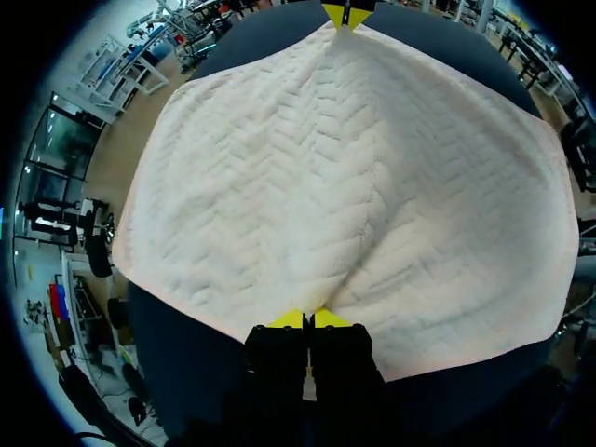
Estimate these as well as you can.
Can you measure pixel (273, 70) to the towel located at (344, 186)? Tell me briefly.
Just about 0.183 m.
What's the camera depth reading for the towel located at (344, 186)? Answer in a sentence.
That's 0.125 m.
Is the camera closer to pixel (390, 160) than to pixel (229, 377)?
yes
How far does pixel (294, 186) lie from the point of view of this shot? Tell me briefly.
0.155 m.
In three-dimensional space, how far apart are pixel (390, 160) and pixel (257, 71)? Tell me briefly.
Just about 0.202 m.
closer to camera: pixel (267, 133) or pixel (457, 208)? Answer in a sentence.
Pixel (457, 208) is the nearer one.
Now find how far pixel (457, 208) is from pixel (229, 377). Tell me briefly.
approx 0.257 m
